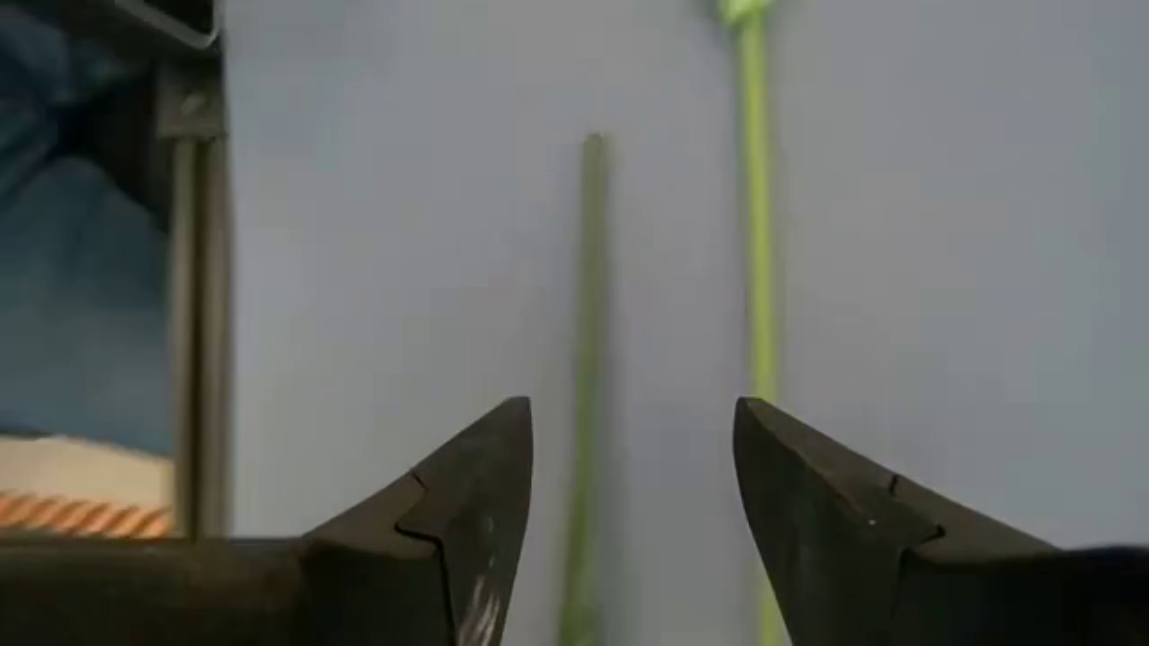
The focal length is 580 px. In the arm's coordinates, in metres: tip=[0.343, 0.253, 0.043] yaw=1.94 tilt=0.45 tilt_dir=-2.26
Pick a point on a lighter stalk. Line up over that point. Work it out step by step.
Lighter stalk: pixel (758, 214)
Where the gripper would land: (657, 405)
Error right in the image ≈ 0.024 m
Error up in the image ≈ 0.045 m
Image right, in the arm's axes = (cos(yaw), sin(yaw)) = (cos(1.94), sin(1.94)) = (-0.361, 0.933)
Image up, in the arm's axes = (-sin(yaw), cos(yaw)) = (-0.933, -0.361)
Move = error right × image right + error up × image up = 0.024 × (-0.361, 0.933) + 0.045 × (-0.933, -0.361) = (-0.051, 0.006) m
Goal = tip + move = (0.343, 0.253) + (-0.051, 0.006) = (0.292, 0.259) m
Distance to move = √((-0.051)² + 0.006²) = 0.051 m
Already lined up (within 0.02 m)? 0.051 ≥ 0.02, so no
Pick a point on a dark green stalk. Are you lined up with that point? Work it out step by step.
Dark green stalk: pixel (589, 359)
Where the gripper would land: (657, 405)
Error right in the image ≈ -0.017 m
Error up in the image ≈ 0.011 m
Image right, in the arm's axes = (cos(yaw), sin(yaw)) = (cos(1.94), sin(1.94)) = (-0.361, 0.933)
Image up, in the arm's axes = (-sin(yaw), cos(yaw)) = (-0.933, -0.361)
Move = error right × image right + error up × image up = -0.017 × (-0.361, 0.933) + 0.011 × (-0.933, -0.361) = (-0.004, -0.020) m
Goal = tip + move = (0.343, 0.253) + (-0.004, -0.020) = (0.339, 0.233) m
Distance to move = √((-0.004)² + (-0.020)²) = 0.02040 m
Lined up (within 0.02 m)? 0.02040 ≥ 0.02, so no
